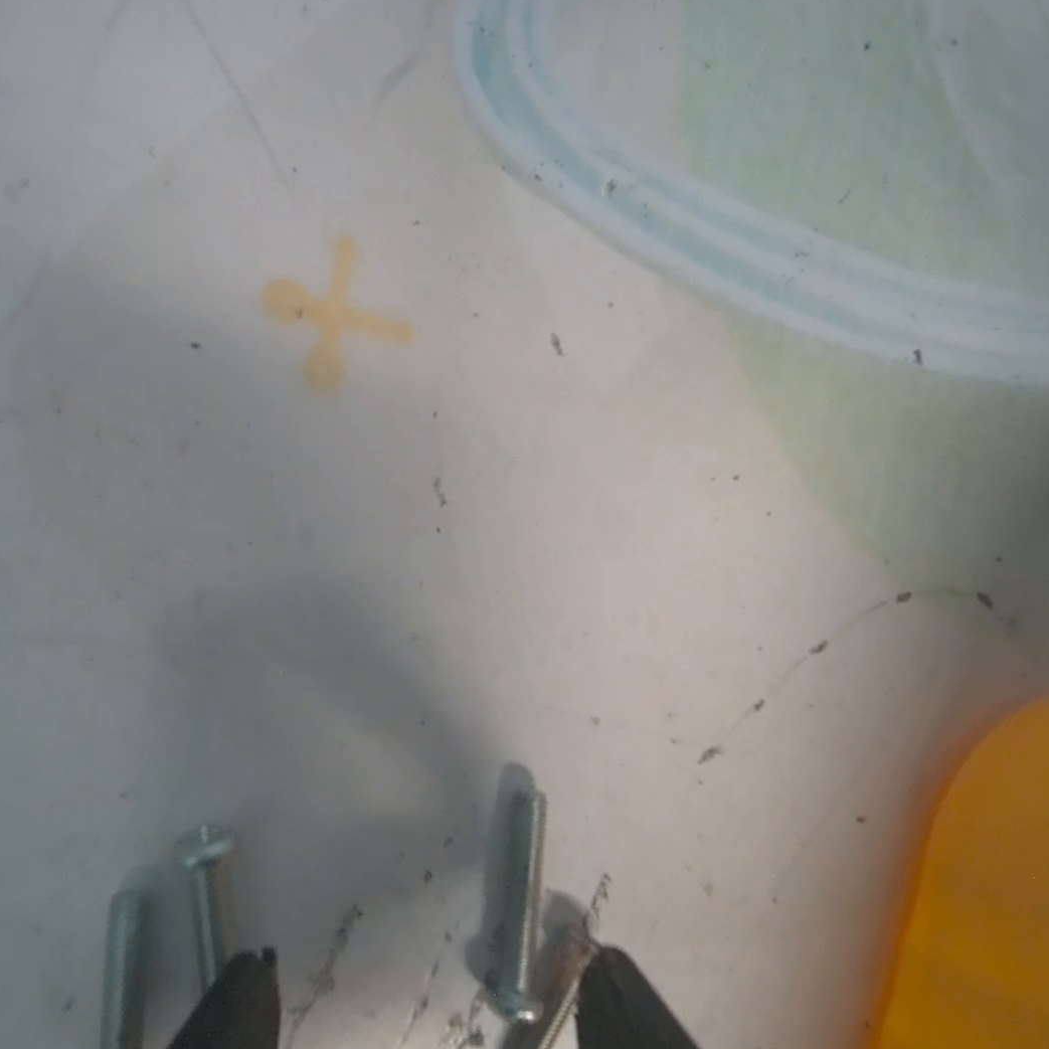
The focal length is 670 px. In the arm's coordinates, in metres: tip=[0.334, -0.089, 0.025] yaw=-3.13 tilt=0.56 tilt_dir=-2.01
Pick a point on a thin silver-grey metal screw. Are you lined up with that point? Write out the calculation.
Thin silver-grey metal screw: at (511, 984)
Going straight down, the gripper lands at: (401, 912)
Gap right in the image ~ 0.019 m
Gap up in the image ~ -0.013 m
Image right, in the arm's axes = (cos(yaw), sin(yaw)) = (cos(-3.13), sin(-3.13)) = (-1.000, -0.012)
Image up, in the arm's axes = (-sin(yaw), cos(yaw)) = (0.012, -1.000)
Move = gap right * image right + gap up * image up = 0.019 * (-1.000, -0.012) + (-0.013) * (0.012, -1.000) = (-0.019, 0.013) m
Target = tip + move = (0.334, -0.089) + (-0.019, 0.013) = (0.315, -0.076) m
Length of the move = sqrt((-0.019)**2 + 0.013**2) = 0.023 m
Lined up (within 0.02 m)? 0.023 >= 0.02, so no
